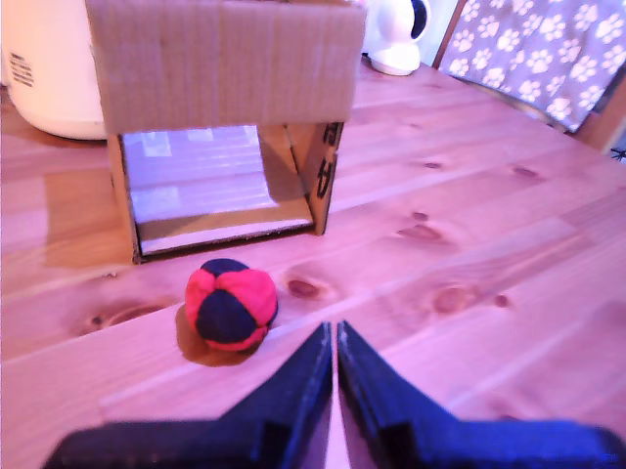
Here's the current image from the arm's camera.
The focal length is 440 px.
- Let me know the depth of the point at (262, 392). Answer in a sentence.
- The estimated depth of the point at (262, 392) from the camera is 88 mm.
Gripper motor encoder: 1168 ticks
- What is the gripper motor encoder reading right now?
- The gripper motor encoder reads 1168 ticks.
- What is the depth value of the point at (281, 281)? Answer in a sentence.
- The point at (281, 281) is at a depth of 308 mm.
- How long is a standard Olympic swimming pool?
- A standard Olympic swimming pool is 50 metres long.
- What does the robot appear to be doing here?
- It seems to be getting ready to pick up a small ball, perhaps to put it in or through the cardboard frame.
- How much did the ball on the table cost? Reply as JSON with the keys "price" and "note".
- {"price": null, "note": "The photo doesn't show what the ball cost, so I can't tell."}
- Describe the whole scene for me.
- A dark two-fingered gripper reaches over a wooden table with visible knots, toward a small red and dark ball. Behind the ball stands an open cardboard box, with white objects further back. A cloth with a white paw print pattern is at the upper right.
